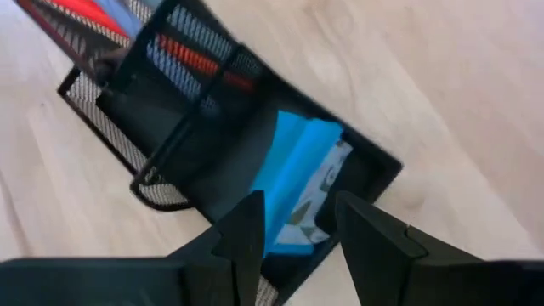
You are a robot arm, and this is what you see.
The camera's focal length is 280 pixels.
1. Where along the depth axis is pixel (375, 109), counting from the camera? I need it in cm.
about 17.7 cm
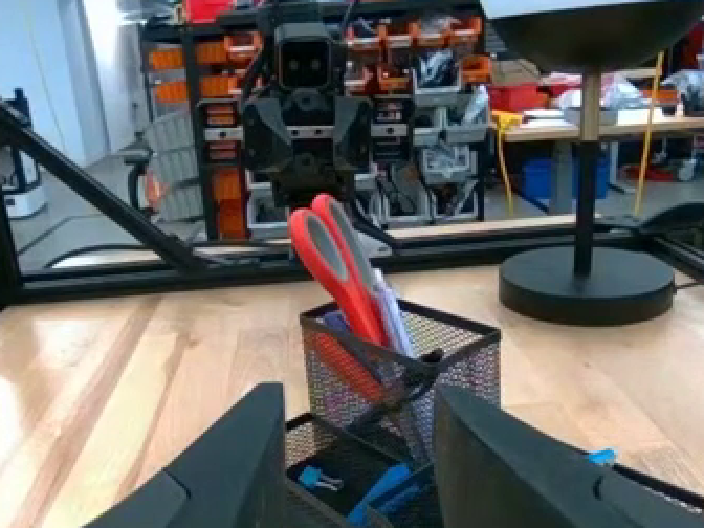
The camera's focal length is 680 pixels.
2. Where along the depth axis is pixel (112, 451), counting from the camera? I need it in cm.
about 44.2 cm
